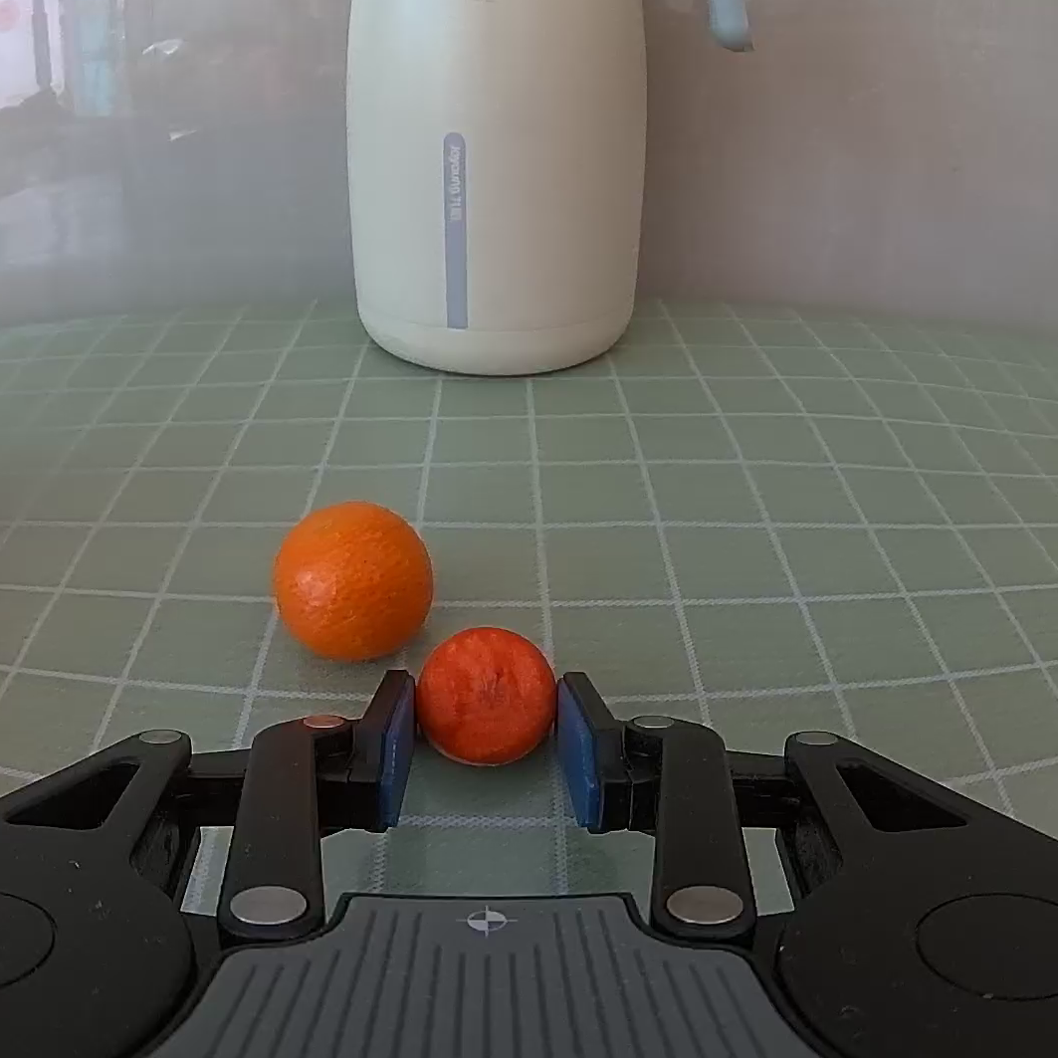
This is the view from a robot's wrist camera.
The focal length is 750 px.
**Question:** To look directly at the orange fruit at column 351, row 571, should a person facing the camera head-on turn right or left?
**Answer:** right

**Question:** If the orange fruit at column 351, row 571 were pushed sideways toward the image's nearest edge, would it go left or right?
**Answer:** left

